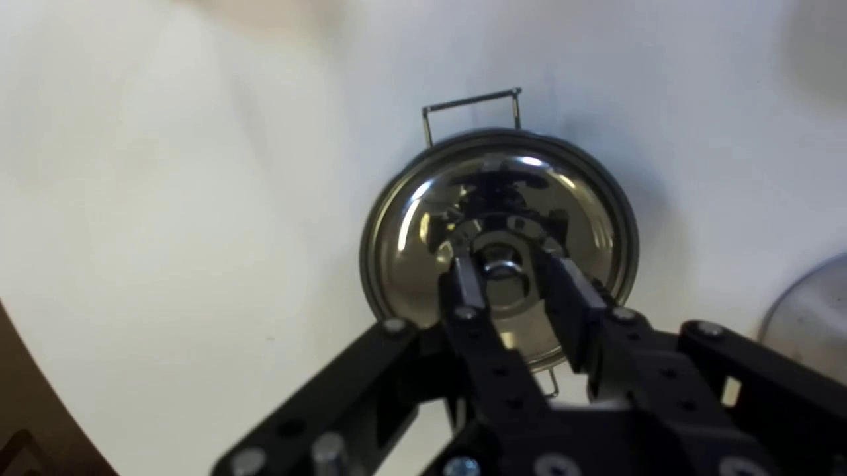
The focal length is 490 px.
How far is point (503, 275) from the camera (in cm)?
16.8
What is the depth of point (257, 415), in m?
0.264
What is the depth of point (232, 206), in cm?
21.1
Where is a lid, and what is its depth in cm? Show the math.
Location: (504, 187)
Opposite edges: (378, 199), (632, 283)
Apparent size = √((632 − 378)² + (283 − 199)²) = 268 px
Actual size ≈ 10.0 cm
Depth = focal length × actual size / apparent size = 490 × 10.0 / 268 = 18.3 cm
